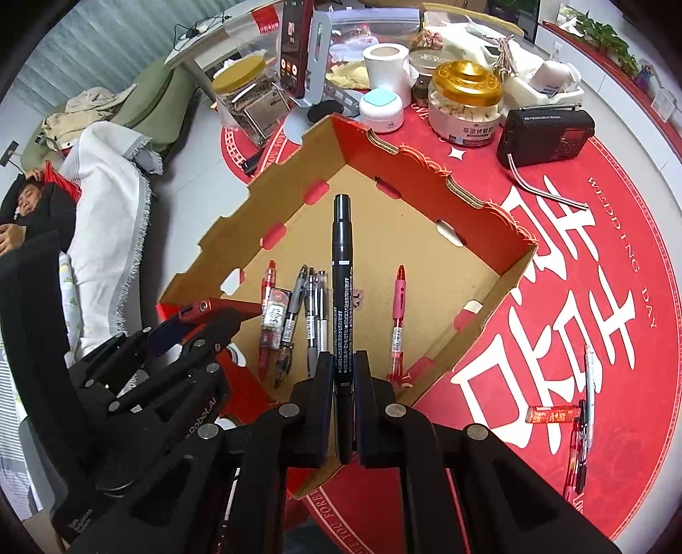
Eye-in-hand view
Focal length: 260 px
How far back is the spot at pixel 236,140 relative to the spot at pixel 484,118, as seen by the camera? 10.9 inches.
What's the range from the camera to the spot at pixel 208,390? 3.8 inches.
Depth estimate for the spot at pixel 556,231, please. 9.5 inches.
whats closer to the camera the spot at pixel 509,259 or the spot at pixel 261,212 The spot at pixel 509,259.
